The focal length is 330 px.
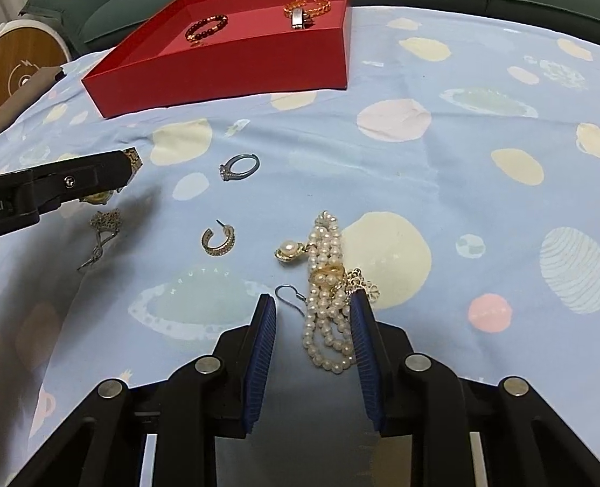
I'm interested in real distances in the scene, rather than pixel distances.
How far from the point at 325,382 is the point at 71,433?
0.092m

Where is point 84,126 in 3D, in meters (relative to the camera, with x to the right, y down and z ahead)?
(-0.227, -0.116, 0.278)

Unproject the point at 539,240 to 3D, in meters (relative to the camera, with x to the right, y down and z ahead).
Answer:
(0.116, 0.001, 0.131)

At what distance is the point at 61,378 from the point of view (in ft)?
0.443

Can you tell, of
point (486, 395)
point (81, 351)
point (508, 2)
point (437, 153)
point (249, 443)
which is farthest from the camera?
point (508, 2)

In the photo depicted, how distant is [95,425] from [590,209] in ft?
0.753

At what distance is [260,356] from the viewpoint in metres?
0.098

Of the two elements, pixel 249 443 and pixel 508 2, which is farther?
pixel 508 2

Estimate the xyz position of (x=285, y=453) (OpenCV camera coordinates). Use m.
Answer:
(-0.006, 0.080, 0.107)

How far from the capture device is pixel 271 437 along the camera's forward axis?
112 millimetres

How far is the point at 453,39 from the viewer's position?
24.6 centimetres

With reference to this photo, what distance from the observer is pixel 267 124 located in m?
0.207

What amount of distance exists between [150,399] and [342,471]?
0.242 ft

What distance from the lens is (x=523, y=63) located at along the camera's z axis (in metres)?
0.213

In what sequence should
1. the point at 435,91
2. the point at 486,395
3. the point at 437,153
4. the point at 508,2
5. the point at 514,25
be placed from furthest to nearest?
the point at 508,2
the point at 514,25
the point at 435,91
the point at 437,153
the point at 486,395

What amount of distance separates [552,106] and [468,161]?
111 millimetres

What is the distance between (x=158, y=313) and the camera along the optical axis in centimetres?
14.9

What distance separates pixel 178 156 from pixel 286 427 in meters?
0.180

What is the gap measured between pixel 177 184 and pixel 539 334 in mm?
212

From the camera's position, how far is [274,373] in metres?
0.126

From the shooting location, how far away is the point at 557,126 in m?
0.168

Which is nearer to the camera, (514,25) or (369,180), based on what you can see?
(369,180)

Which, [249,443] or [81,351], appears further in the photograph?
[81,351]
